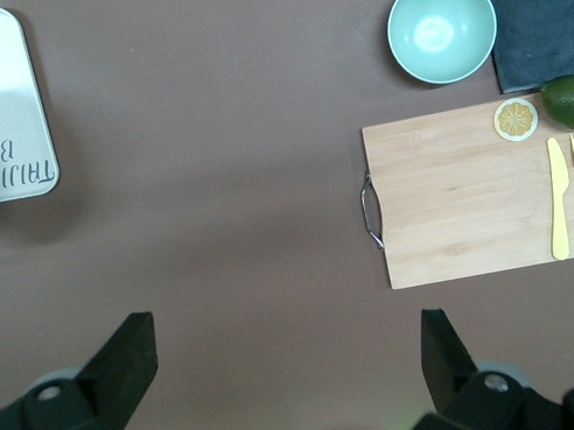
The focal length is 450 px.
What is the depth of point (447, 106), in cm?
61.6
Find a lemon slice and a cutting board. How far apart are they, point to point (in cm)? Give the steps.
Lemon slice: at (516, 117), depth ≈ 60.4 cm
Cutting board: at (463, 192), depth ≈ 62.2 cm
Gap in the image plane ≈ 12.2 cm
Depth gap = 62.2 − 60.4 = 1.8 cm
Total distance = √(gap in the image plane² + depth gap²) = √(12.2² + 1.8²) = 12.3 cm
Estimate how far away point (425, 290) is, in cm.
65.0
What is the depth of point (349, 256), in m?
0.65
